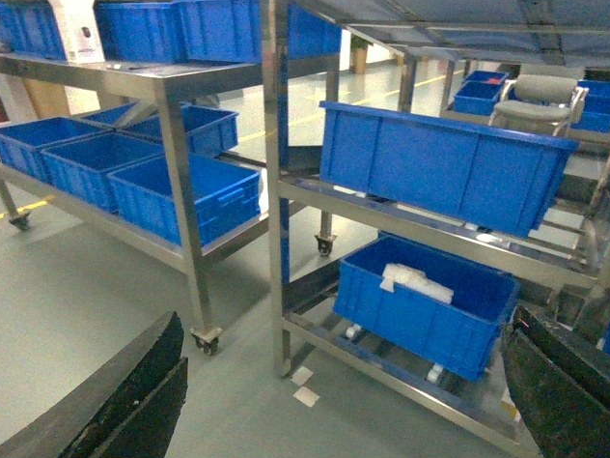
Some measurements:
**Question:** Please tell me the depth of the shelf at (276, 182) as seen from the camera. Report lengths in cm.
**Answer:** around 91.1 cm

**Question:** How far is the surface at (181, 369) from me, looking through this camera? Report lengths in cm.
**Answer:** around 9.6 cm

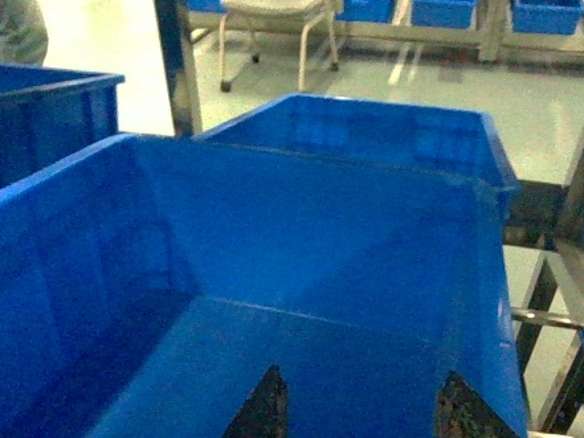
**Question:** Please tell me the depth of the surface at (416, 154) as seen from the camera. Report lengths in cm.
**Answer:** around 87.0 cm

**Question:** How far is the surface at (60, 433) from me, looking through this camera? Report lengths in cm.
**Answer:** around 37.9 cm

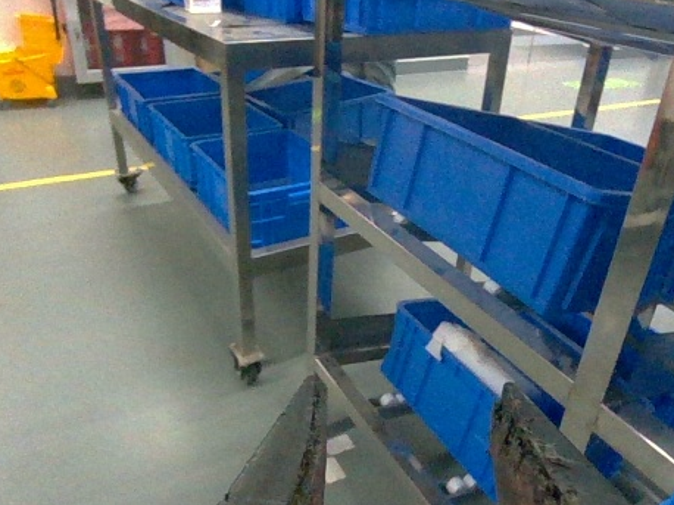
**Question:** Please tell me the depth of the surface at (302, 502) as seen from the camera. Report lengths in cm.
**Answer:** around 7.5 cm

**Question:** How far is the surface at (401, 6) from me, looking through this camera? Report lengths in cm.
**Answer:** around 134.5 cm

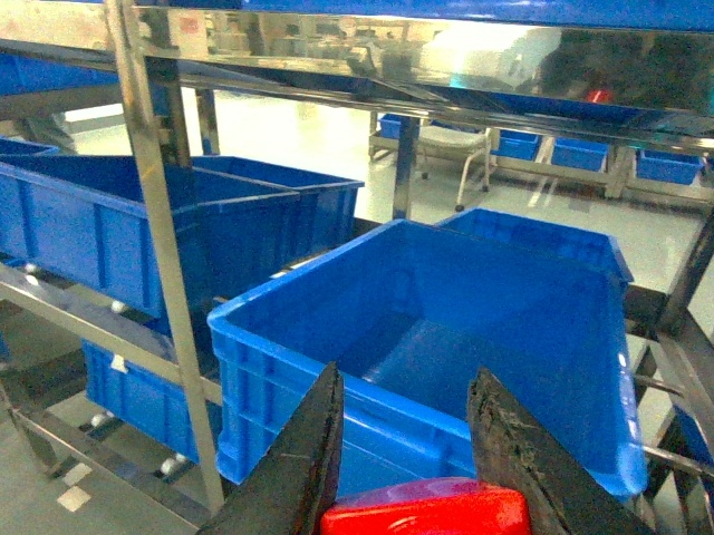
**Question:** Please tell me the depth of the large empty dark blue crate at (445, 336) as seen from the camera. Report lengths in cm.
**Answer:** around 71.6 cm

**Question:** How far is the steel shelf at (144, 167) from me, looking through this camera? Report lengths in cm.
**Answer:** around 44.9 cm

